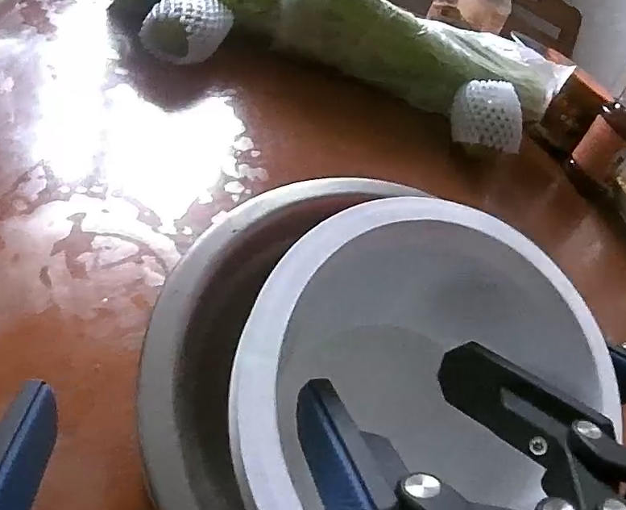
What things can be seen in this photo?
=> There are two nested bowls, a long green item in clear wrapping, white net sleeves, some bottles or jars, and dark gripper parts on a shiny brown surface.
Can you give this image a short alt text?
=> A robot gripper reaches over round containers on a glossy reddish-brown tabletop.
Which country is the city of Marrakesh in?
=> Marrakesh is in Morocco.
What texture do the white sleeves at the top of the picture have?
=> They have a net-like texture full of small holes.
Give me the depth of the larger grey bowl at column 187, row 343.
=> Around 11.1 cm.
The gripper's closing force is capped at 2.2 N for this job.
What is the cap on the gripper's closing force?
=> 2.2 N
